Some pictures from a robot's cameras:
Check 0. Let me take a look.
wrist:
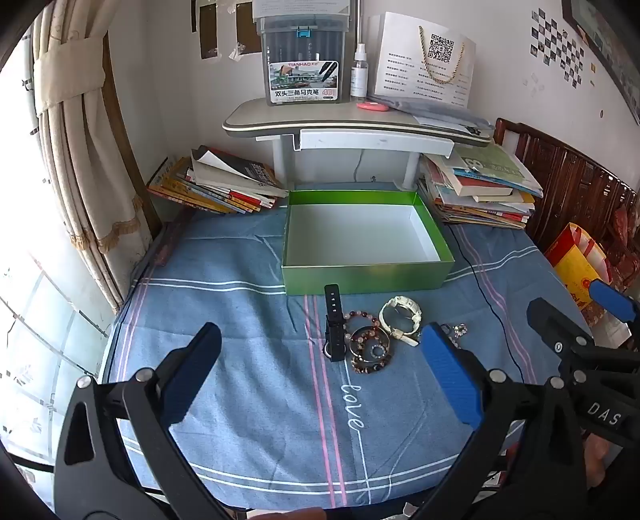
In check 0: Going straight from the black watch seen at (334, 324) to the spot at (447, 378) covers 22 centimeters.
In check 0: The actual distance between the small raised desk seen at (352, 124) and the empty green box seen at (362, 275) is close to 22 centimeters.
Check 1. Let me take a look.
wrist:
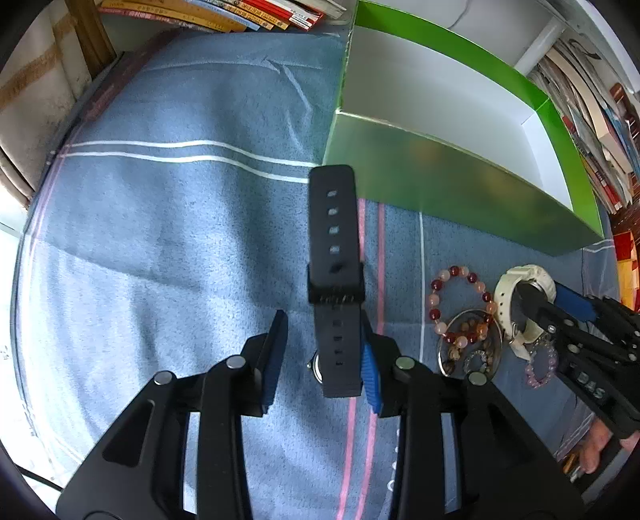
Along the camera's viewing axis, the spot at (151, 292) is 13 centimeters out.
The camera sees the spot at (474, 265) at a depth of 16 centimeters.
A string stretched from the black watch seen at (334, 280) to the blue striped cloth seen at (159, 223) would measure 13 centimeters.
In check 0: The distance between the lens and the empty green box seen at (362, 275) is 37 centimeters.
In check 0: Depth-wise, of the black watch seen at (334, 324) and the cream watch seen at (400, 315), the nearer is the black watch.
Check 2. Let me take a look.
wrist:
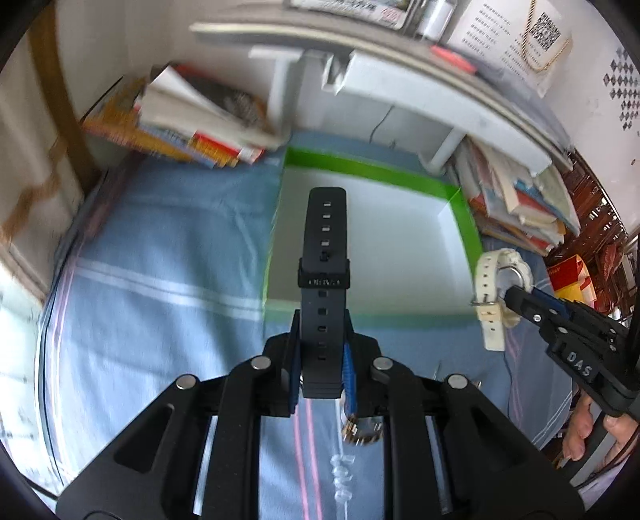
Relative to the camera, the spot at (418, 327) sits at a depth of 28 centimeters.
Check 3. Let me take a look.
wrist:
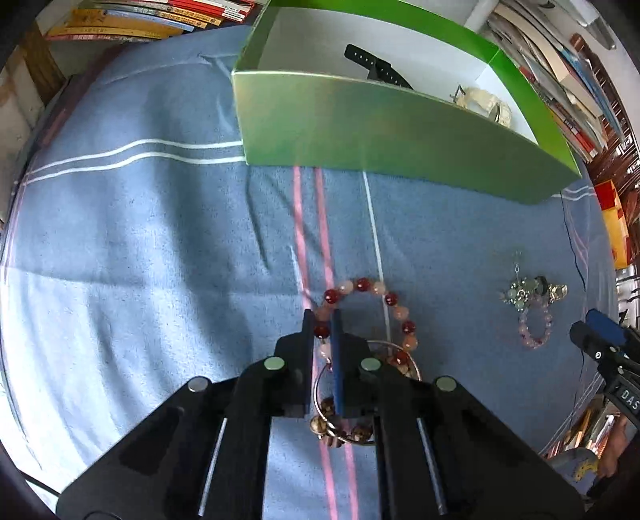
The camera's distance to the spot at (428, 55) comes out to 21 centimeters.
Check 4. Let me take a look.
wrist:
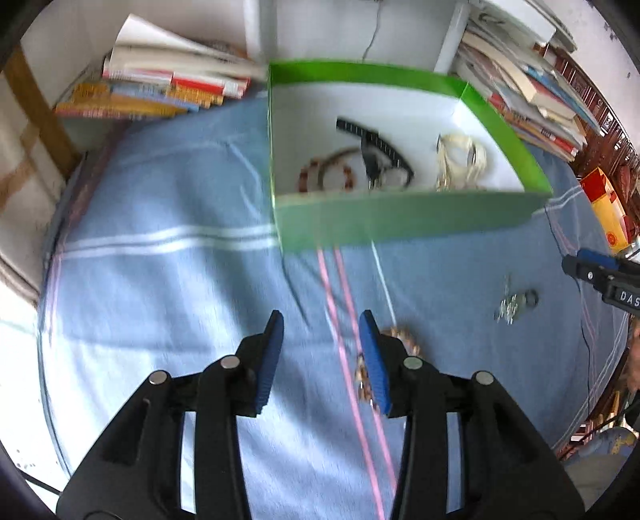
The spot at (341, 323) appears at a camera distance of 18 centimeters.
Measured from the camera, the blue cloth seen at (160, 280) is 18 centimeters away.
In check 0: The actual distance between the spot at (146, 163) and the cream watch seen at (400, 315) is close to 61 centimeters.
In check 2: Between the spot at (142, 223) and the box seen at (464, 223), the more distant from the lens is the box seen at (464, 223).
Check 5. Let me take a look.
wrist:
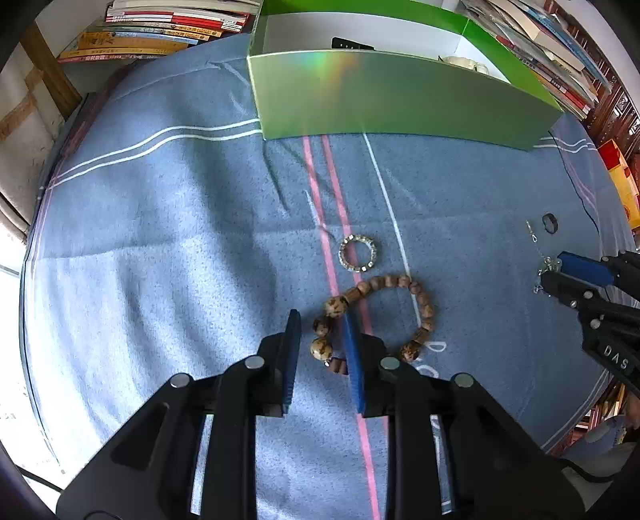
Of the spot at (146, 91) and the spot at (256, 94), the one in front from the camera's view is the spot at (256, 94).
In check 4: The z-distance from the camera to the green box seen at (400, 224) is 18 centimeters.
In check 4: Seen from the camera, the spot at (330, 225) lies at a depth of 17 centimeters.
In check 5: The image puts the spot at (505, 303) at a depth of 13 centimeters.
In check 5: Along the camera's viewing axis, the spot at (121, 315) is 13 centimeters out.
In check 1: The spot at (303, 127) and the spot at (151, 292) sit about 16 centimeters from each other.
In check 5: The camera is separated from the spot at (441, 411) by 6 centimeters.
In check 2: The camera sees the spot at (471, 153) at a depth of 37 centimeters.
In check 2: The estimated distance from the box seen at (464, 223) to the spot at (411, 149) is 27 centimeters.
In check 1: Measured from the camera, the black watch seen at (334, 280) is 8 centimeters away.
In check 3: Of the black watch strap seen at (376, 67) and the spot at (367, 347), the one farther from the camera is the black watch strap seen at (376, 67).
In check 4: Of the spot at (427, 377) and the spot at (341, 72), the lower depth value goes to the spot at (427, 377).
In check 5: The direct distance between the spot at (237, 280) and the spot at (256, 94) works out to 11 centimeters.
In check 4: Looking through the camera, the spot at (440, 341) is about 17 centimeters away.
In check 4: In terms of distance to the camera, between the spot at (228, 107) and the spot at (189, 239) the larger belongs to the spot at (228, 107).
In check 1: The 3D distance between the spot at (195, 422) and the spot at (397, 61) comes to 38 centimeters.
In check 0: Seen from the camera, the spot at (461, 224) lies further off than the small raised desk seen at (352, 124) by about 20 centimeters.
